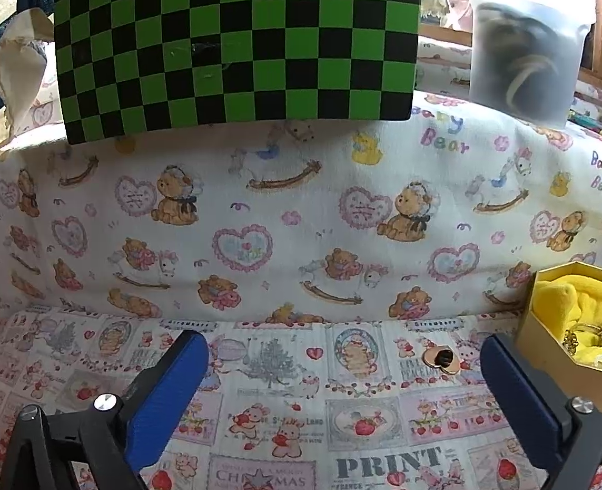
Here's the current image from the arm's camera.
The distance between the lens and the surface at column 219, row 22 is 10.4 cm.
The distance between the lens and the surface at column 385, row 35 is 10.6 cm.
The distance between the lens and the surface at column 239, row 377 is 18.1 cm.
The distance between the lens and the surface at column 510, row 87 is 15.2 cm.
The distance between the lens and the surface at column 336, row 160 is 15.8 cm.
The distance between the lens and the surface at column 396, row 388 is 17.0 cm.
